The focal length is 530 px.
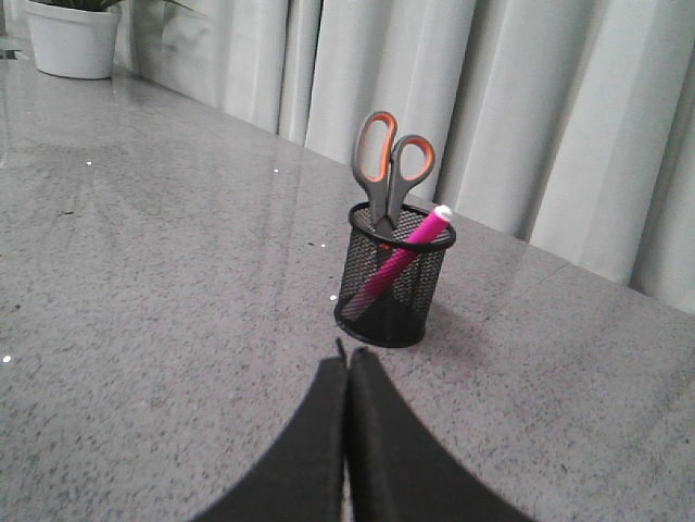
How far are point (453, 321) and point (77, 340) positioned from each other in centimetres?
30.8

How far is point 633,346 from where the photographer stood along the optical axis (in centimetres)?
51.4

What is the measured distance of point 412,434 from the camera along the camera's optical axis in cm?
8.1

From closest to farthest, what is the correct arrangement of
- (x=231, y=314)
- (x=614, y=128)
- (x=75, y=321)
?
(x=75, y=321) → (x=231, y=314) → (x=614, y=128)

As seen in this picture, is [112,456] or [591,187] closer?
[112,456]

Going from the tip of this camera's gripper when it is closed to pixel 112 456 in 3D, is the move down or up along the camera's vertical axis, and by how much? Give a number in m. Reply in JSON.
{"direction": "down", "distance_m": 0.080}

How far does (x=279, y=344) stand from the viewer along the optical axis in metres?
0.409

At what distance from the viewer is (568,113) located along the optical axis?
67.1cm

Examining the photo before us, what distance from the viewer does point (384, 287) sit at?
16.53 inches

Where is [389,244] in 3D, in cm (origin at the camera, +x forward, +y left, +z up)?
(39.8, -2.8, 0.4)

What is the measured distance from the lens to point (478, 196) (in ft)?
2.457

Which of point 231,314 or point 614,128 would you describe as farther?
point 614,128

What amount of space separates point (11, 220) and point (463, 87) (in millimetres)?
577

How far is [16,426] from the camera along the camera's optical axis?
0.295 meters

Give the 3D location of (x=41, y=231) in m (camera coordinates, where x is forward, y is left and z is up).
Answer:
(0.497, 0.287, 0.017)

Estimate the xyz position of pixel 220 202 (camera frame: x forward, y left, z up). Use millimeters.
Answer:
(638, 157, 56)

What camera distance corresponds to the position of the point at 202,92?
3.650 feet

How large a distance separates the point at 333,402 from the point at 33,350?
1.101 feet

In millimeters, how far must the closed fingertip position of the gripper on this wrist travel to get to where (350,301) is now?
326

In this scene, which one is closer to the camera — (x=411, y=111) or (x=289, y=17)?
(x=411, y=111)

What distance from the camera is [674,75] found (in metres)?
0.578

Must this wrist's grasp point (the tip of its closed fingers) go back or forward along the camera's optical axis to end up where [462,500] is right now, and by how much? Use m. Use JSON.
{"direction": "back", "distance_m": 0.054}

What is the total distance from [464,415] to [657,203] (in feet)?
1.388

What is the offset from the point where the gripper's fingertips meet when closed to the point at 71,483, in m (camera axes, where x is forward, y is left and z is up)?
(0.154, 0.142, -0.086)

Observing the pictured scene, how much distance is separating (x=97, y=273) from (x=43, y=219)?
0.121 metres

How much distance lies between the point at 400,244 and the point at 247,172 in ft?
1.383

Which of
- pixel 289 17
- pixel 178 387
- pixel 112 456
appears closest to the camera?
pixel 112 456
